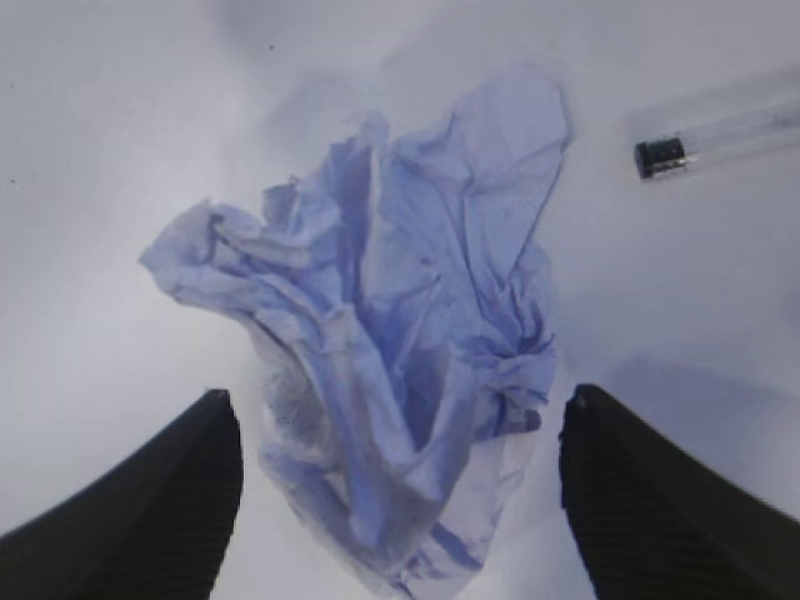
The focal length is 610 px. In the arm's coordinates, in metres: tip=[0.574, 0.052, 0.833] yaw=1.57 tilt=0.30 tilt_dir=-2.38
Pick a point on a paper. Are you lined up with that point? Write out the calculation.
Paper: at (393, 269)
Spot straight below the gripper: (396, 404)
Gap right in the image ≈ 0.000 m
Gap up in the image ≈ 0.029 m
Image right, in the arm's axes = (cos(yaw), sin(yaw)) = (cos(1.57), sin(1.57)) = (0.001, 1.000)
Image up, in the arm's axes = (-sin(yaw), cos(yaw)) = (-1.000, 0.001)
Move = gap right * image right + gap up * image up = 0.000 * (0.001, 1.000) + 0.029 * (-1.000, 0.001) = (-0.029, 0.000) m
Goal = tip + move = (0.574, 0.052) + (-0.029, 0.000) = (0.545, 0.052) m
Distance to move = sqrt((-0.029)^2 + 0.000^2) = 0.029 m
Lined up (within 0.02 m)? 0.029 >= 0.02, so no
